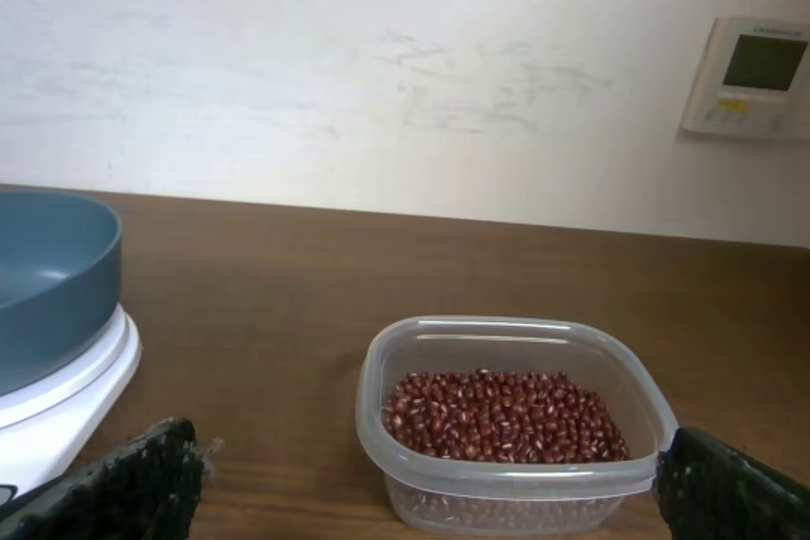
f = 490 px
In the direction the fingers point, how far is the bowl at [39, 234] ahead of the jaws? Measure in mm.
247 mm or so.
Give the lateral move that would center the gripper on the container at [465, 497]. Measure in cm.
My estimate is 1.3 cm right.
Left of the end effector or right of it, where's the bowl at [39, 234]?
Left, as far as I can tell.
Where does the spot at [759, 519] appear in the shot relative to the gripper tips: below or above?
The spot at [759, 519] appears below the gripper tips in the shot.
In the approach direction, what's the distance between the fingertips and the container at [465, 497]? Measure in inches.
3.7 in along the approach axis.
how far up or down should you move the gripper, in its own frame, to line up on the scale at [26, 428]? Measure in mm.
Shift 116 mm down.
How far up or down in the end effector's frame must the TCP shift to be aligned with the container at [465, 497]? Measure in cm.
It's 12.3 cm down in the gripper's frame.
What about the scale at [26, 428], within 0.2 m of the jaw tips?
no
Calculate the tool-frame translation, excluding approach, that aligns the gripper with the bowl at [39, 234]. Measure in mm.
Shift 283 mm left and 48 mm down.
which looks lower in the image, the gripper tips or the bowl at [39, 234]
In the image, the gripper tips appear lower than the bowl at [39, 234].
